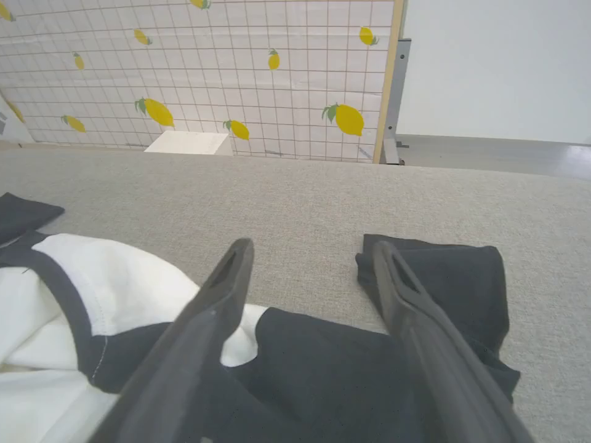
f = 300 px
Question: Camera-to-pixel (192, 40) range? (in centimeters)
Answer: 74.1

Question: Quick one: pixel (484, 41) or pixel (577, 271), which is farther out from the camera?
Answer: pixel (484, 41)

Question: Estimate the distance between the camera and pixel (204, 102). (in centimeters)
Answer: 85.1

Question: Pixel (260, 381) vs pixel (554, 121), which is nearer the lens?
Answer: pixel (260, 381)

Question: How far is pixel (554, 121) from pixel (484, 41)? (in centimeters)
Answer: 34.1

Question: What's the camera depth reading for pixel (127, 55)? (in centimeters)
Answer: 79.8

